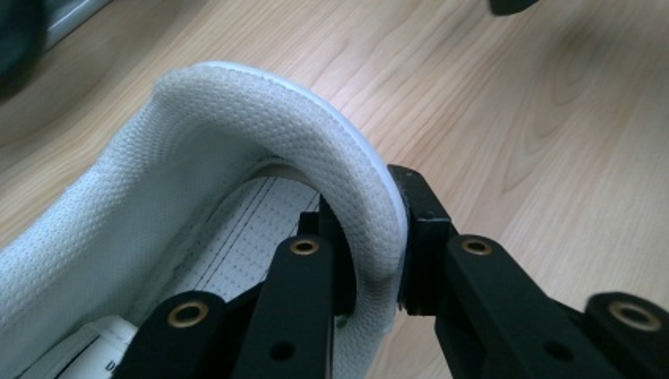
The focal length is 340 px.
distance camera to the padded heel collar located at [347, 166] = 7.4 cm
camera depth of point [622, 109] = 22.8 cm
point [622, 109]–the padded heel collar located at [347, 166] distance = 25.0 cm
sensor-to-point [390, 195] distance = 7.6 cm
